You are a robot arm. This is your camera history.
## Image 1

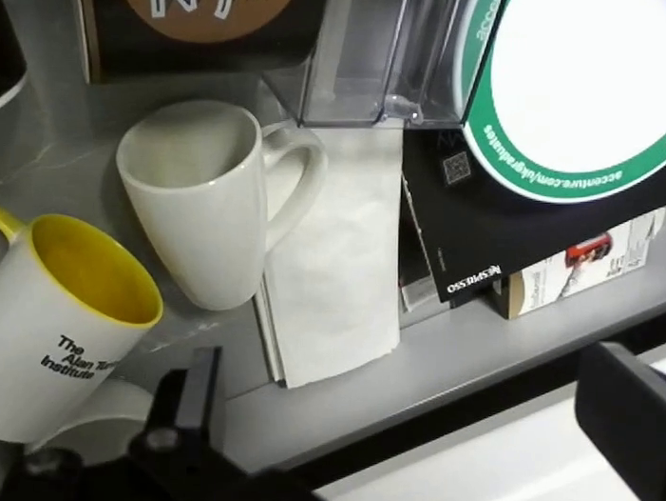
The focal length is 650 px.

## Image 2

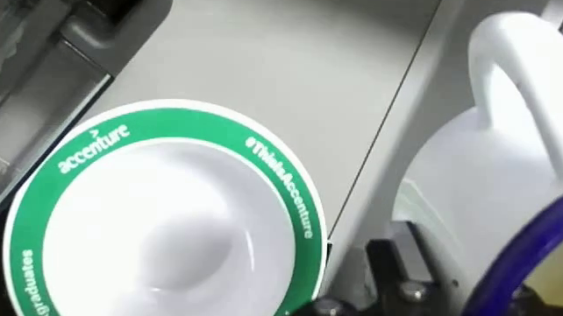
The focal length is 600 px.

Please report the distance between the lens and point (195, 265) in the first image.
The scene depth at point (195, 265) in the first image is 330 mm.
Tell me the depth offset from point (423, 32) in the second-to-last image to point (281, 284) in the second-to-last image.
Point (281, 284) in the second-to-last image sits deeper in the scene than point (423, 32) in the second-to-last image, by 121 mm.
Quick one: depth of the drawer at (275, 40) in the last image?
In camera coordinates, the drawer at (275, 40) in the last image has a depth of 333 mm.
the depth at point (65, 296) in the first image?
Measured from the camera, point (65, 296) in the first image is 290 mm away.
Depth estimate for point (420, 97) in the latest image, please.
The distance between the lens and point (420, 97) in the latest image is 353 mm.
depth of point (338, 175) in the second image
The distance between the camera and point (338, 175) in the second image comes out to 373 mm.
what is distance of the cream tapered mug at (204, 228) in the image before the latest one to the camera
Measured from the camera, the cream tapered mug at (204, 228) in the image before the latest one is 309 mm away.
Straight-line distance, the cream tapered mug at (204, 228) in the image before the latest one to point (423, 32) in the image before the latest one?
A straight line from the cream tapered mug at (204, 228) in the image before the latest one to point (423, 32) in the image before the latest one would be 131 mm long.
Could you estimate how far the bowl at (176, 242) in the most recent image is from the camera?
The distance from the camera to the bowl at (176, 242) in the most recent image is 331 mm.
